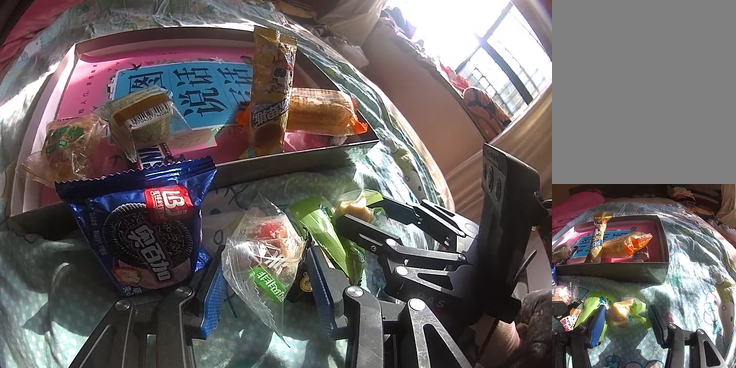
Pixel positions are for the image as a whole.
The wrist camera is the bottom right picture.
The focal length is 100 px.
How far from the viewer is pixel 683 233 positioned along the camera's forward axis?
0.24 metres

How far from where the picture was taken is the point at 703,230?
282mm

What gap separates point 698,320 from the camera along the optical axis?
0.11 metres

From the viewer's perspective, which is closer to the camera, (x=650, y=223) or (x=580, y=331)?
(x=580, y=331)

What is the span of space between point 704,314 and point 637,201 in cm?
115.4

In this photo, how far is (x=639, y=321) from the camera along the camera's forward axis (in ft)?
0.33

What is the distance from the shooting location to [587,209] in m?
0.62

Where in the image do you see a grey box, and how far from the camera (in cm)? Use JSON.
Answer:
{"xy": [612, 271], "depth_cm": 13.2}

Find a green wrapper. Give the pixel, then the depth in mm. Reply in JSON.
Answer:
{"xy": [626, 314], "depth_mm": 102}

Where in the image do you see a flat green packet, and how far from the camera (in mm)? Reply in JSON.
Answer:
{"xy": [595, 305], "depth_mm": 112}

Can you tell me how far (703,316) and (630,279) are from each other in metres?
0.12

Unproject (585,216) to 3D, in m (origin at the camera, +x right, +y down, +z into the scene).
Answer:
(-0.343, -0.381, 0.469)

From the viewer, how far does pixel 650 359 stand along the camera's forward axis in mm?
81

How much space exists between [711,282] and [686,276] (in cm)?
5.5

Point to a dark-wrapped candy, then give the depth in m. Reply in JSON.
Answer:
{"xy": [640, 255], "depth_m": 0.136}

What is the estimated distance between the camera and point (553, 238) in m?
0.29

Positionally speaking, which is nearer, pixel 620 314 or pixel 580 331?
pixel 580 331

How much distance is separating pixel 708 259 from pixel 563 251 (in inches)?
11.74

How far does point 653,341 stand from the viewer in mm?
94

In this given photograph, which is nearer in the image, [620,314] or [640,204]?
[620,314]

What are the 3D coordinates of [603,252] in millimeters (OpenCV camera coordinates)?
(-67, -39, 153)

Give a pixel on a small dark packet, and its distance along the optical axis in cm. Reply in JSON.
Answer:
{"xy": [570, 321], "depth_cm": 8.8}

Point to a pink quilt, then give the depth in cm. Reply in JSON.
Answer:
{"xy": [555, 217], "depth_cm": 39.0}
